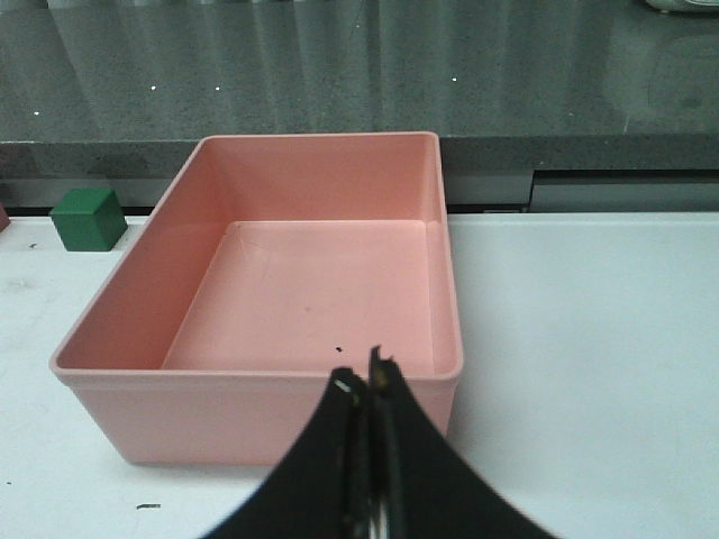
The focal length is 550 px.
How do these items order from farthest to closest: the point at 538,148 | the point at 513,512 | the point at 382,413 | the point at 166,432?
the point at 538,148 → the point at 166,432 → the point at 382,413 → the point at 513,512

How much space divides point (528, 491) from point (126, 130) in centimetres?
52.1

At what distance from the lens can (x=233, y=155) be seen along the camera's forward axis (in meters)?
0.565

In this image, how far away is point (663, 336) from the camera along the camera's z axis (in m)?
0.454

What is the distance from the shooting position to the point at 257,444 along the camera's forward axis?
356mm

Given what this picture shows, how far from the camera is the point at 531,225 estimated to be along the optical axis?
0.587m

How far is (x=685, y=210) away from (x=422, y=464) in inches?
24.76

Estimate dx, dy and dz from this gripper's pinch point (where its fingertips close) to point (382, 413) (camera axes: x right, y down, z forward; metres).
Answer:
(0.001, -0.006, -0.024)

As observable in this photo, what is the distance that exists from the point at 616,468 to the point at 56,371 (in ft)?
1.150

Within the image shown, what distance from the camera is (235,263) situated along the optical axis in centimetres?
55.2

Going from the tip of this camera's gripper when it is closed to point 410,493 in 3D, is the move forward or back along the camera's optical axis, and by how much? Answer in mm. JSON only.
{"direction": "back", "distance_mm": 46}

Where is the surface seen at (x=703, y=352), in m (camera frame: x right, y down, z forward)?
(0.274, 0.075, 0.439)

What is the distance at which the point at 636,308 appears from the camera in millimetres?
481

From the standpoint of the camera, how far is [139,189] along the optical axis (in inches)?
24.50

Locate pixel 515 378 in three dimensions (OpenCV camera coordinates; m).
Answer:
(0.122, 0.094, 0.425)

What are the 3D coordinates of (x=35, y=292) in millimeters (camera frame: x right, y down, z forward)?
(-309, 35, 538)

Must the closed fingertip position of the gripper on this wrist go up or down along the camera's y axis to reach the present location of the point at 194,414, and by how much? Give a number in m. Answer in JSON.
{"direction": "down", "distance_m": 0.064}

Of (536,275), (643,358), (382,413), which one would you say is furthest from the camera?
(536,275)

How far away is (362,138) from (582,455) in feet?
1.105

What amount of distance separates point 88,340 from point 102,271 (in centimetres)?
22.4

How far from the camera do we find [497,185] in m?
0.600

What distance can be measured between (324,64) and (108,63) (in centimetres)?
30.7

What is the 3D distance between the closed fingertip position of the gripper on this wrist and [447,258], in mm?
266

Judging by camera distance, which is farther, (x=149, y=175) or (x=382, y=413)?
(x=149, y=175)

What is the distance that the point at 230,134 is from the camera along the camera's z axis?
1.920 feet

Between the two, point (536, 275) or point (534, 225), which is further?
point (534, 225)

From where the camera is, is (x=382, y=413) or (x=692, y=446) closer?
(x=382, y=413)
